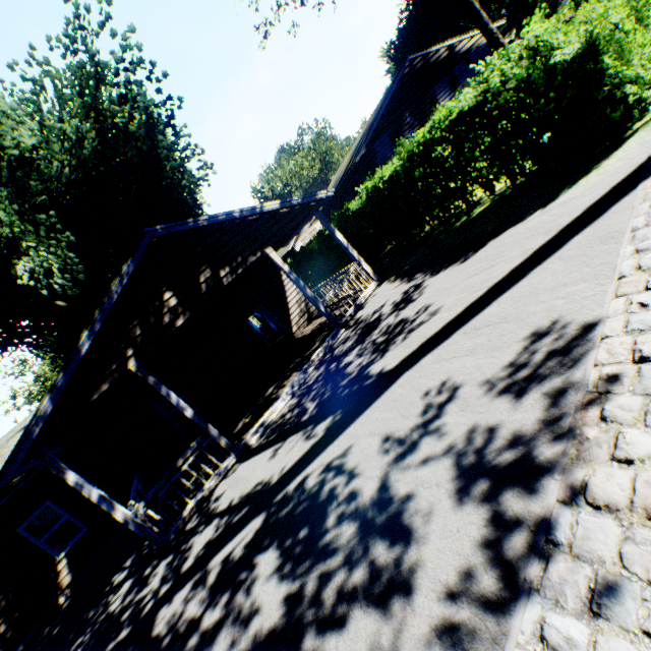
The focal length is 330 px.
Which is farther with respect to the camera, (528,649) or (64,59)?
(64,59)

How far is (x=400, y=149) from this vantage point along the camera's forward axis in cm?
1025

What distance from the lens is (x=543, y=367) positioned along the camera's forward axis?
370cm

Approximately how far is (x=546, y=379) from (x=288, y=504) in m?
4.23

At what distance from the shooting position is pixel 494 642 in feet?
7.30

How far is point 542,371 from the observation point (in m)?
3.66

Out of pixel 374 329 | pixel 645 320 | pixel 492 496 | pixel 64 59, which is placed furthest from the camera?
pixel 64 59

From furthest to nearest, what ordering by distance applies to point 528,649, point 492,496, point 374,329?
point 374,329
point 492,496
point 528,649

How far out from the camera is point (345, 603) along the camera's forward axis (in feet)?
10.7

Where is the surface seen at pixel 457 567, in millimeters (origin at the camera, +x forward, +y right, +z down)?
(2760, 1117, 2048)

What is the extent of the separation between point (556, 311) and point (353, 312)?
729 centimetres

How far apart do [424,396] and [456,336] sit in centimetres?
131

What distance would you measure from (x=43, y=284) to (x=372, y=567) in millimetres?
17721

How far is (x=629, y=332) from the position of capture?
3.24 metres

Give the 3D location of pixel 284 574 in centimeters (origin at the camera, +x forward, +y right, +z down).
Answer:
(419, -53, 320)

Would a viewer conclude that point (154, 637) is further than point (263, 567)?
Yes

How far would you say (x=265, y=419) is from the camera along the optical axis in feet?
30.0

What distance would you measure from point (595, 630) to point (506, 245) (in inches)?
252

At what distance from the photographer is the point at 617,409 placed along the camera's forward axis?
277cm

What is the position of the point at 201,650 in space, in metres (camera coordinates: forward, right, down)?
(4.22, -1.60, 4.22)

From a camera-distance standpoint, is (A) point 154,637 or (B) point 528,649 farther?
(A) point 154,637

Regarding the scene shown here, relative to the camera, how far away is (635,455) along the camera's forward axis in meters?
2.43

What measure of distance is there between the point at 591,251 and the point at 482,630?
4.79 metres
